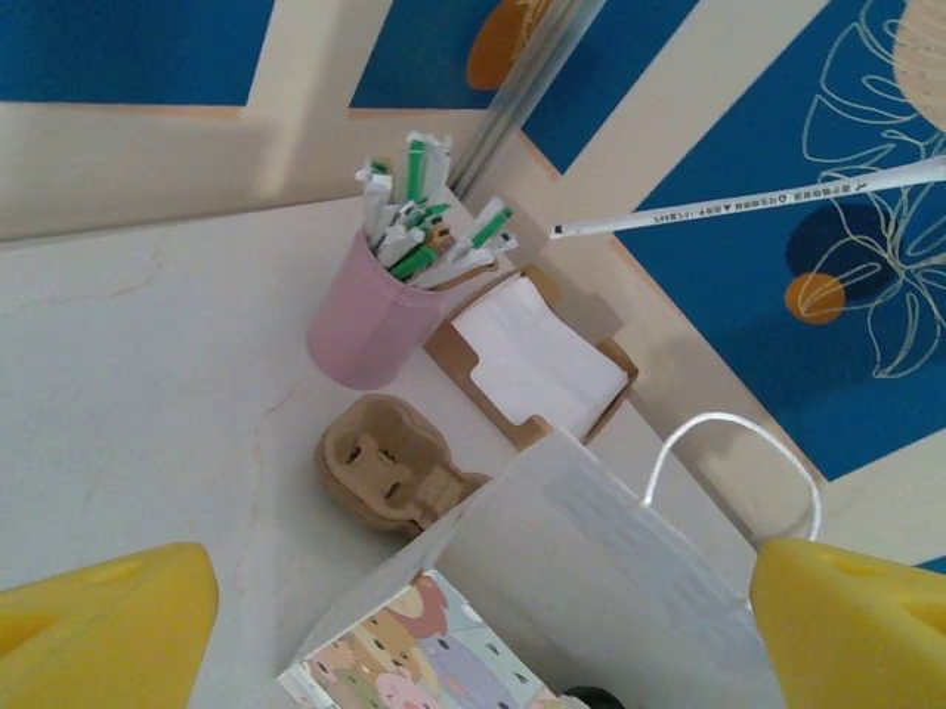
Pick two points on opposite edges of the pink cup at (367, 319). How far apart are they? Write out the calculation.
Physical span ≈ 9.6 cm
Edge pixels: (328, 290), (411, 351)
Span in pixels = sqrt((411 - 328)^2 + (351 - 290)^2) = 103 px
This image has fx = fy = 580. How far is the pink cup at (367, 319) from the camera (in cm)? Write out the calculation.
Distance = focal length * physical span / span in pixels = 580 * 9.6 / 103 = 54.1 cm
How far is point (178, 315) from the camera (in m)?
0.534
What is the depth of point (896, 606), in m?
0.068
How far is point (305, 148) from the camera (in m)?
0.653
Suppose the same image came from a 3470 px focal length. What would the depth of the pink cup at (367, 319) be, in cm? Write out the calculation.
Distance = focal length * physical span / span in pixels = 3470 * 9.6 / 103 = 323.4 cm
